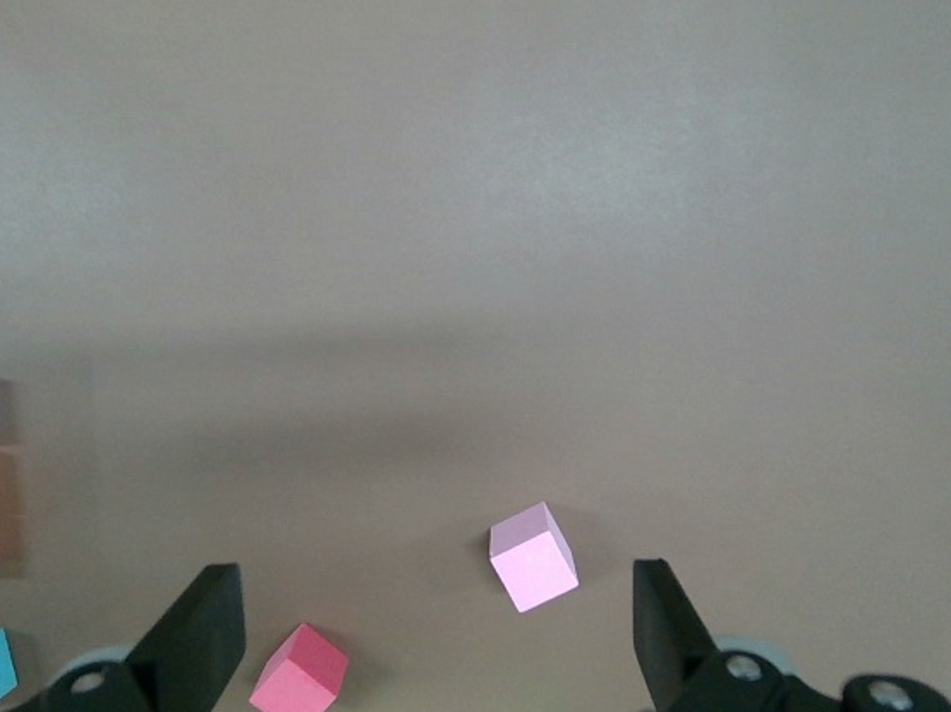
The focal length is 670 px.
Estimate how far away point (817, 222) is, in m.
0.606
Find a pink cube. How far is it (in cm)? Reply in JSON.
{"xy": [531, 553], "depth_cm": 59.0}
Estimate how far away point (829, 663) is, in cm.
66.5
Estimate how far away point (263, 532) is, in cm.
65.1
